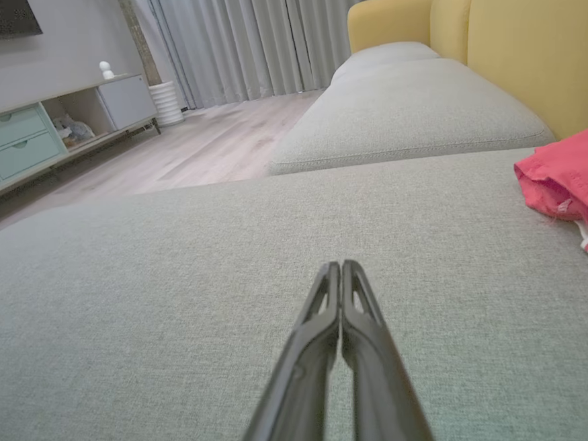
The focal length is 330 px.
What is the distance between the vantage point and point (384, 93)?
82.3 cm

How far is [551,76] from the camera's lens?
57.5 cm

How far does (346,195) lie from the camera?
34.1cm

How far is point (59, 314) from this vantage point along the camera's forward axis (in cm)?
28.3

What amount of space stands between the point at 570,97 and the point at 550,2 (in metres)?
0.212

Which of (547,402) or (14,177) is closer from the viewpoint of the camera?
(547,402)

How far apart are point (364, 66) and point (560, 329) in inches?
65.81

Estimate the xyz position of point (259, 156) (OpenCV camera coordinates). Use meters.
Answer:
(-0.187, -0.352, 1.902)

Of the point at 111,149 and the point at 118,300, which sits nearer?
the point at 118,300

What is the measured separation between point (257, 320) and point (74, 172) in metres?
2.718

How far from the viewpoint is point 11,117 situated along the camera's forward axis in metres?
1.948

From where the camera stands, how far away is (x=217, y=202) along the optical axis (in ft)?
1.343

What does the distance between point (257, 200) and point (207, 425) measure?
249 mm

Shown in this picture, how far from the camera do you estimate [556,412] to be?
127 millimetres

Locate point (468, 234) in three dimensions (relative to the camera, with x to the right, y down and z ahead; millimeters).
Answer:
(132, 10, 237)

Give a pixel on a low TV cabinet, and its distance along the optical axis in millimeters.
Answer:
(8, 144), 1927 millimeters

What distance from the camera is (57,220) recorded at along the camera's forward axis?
517 millimetres

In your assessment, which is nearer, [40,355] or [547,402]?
[547,402]
